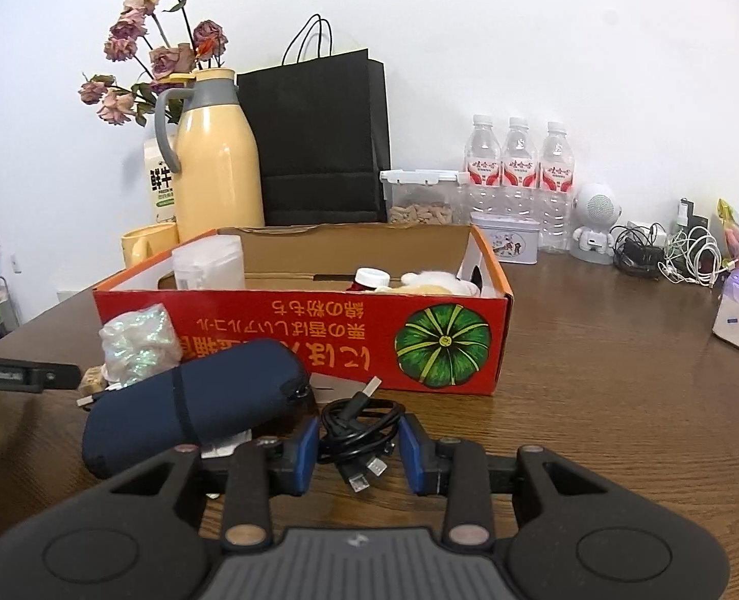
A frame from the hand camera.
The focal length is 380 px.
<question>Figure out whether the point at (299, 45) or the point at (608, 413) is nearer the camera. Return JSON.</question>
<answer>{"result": "point at (608, 413)"}</answer>
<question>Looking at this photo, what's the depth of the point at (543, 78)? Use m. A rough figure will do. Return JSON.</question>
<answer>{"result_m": 0.53}</answer>
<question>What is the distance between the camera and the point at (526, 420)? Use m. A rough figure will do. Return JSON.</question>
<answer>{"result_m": 0.22}</answer>
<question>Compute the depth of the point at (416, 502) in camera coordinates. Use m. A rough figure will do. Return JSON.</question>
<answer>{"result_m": 0.16}</answer>
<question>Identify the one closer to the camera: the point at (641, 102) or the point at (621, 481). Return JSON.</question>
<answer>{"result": "point at (621, 481)"}</answer>
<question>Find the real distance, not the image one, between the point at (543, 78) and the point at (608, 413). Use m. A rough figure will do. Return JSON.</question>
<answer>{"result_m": 0.58}</answer>
